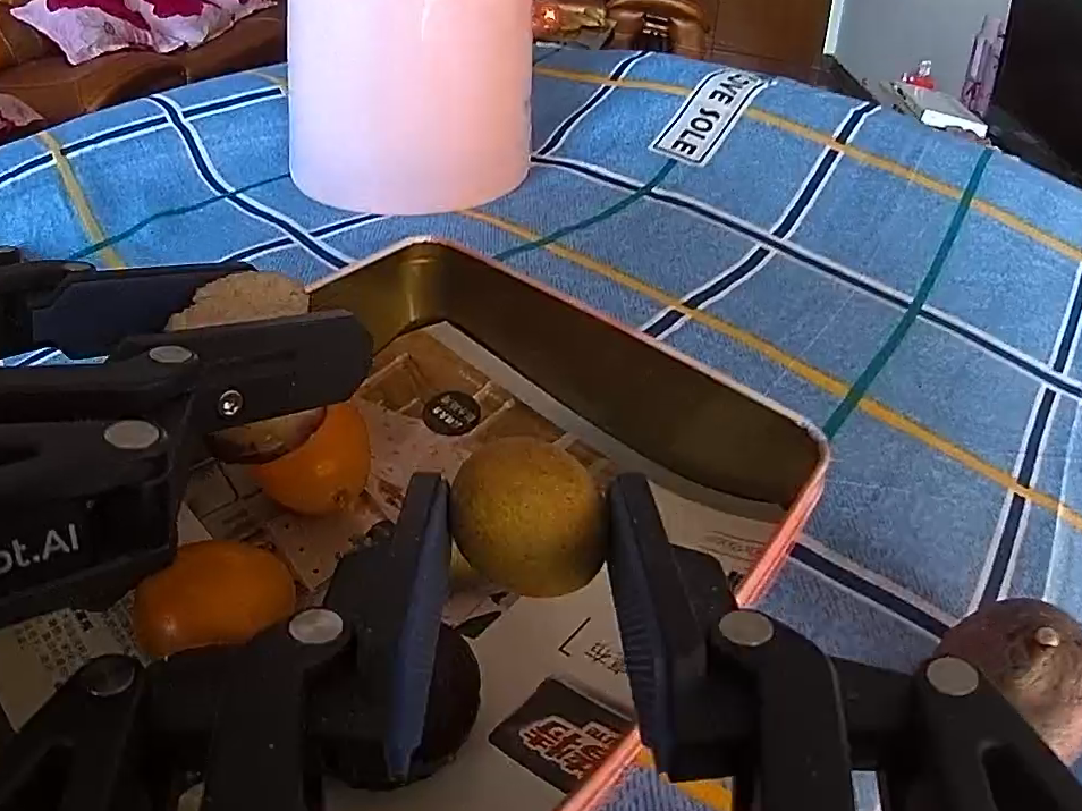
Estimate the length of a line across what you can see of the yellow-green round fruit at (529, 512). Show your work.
Actual size ≈ 2.7 cm
Opposite edges: (529, 436), (529, 597)
Apparent size = 597 - 436 = 161 px
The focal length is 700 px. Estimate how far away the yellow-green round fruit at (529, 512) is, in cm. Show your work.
Depth = focal length · actual size / apparent size = 700 · 2.7 / 161 = 11.7 cm
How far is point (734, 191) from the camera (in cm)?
35.4
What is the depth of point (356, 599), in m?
0.08
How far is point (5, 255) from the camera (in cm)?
13.3
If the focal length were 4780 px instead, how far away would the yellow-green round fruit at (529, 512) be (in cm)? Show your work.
Depth = focal length · actual size / apparent size = 4780 · 2.7 / 161 = 80.2 cm
